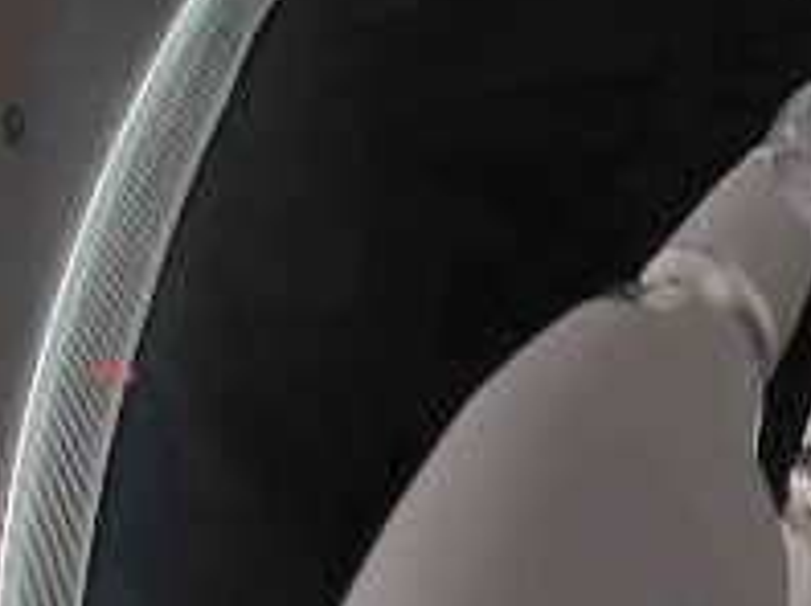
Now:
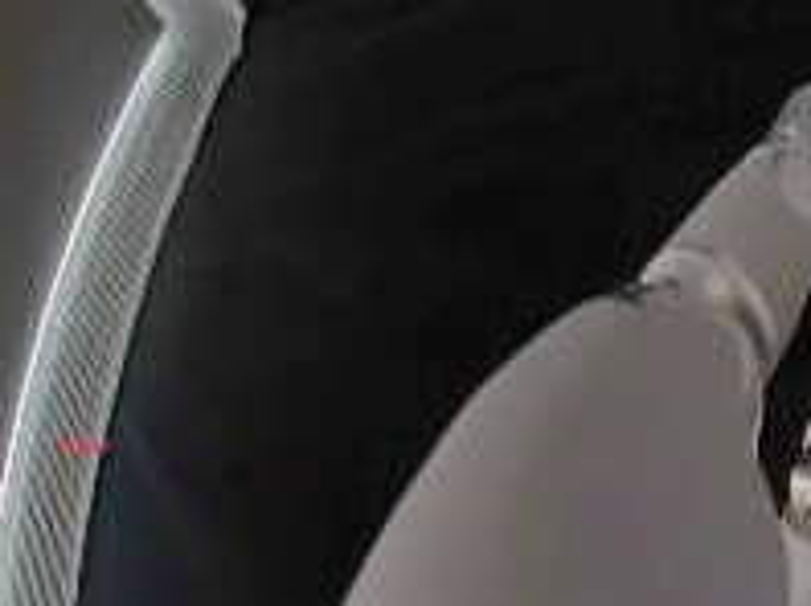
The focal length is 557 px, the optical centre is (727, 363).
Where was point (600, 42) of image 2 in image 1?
[635, 10]
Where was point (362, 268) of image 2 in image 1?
[393, 216]
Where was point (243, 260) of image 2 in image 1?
[275, 202]
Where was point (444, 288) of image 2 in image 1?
[473, 241]
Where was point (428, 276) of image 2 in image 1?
[458, 228]
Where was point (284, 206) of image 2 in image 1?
[317, 152]
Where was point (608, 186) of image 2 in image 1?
[638, 151]
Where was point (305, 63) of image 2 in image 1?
[341, 13]
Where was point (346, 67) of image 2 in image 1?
[382, 19]
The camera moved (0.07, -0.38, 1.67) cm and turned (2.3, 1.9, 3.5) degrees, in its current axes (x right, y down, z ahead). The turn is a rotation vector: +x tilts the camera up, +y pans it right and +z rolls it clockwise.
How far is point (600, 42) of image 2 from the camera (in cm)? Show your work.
Match in image 1: (635, 10)
Lens distortion: too large to triangulate
Estimated depth ~ 84.6 cm
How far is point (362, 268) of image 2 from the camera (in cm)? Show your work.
Match in image 1: (393, 216)
Lens distortion: too large to triangulate
Estimated depth ~ 75.9 cm
